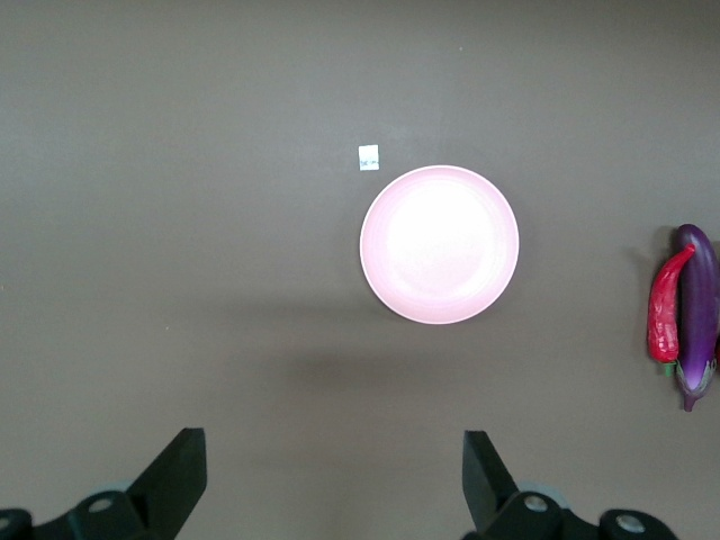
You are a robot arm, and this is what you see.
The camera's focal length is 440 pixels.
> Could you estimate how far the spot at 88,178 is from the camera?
About 56 cm from the camera.
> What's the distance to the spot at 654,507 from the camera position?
Around 61 cm.
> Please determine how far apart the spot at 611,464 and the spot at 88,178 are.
Around 81 cm, point to point.
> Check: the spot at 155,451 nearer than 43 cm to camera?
no
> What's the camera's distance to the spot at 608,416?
About 60 cm.
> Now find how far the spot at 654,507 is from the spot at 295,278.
Around 60 cm.
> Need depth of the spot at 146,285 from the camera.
Approximately 58 cm.
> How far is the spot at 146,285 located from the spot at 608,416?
Just about 65 cm.
